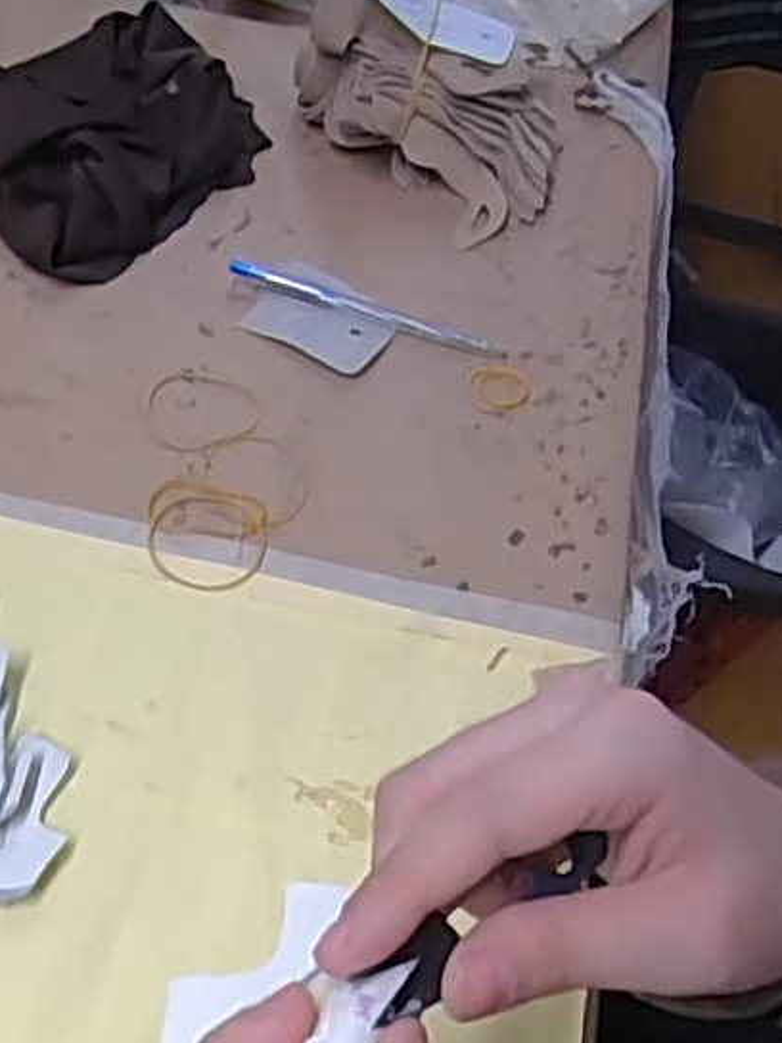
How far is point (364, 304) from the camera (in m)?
0.55
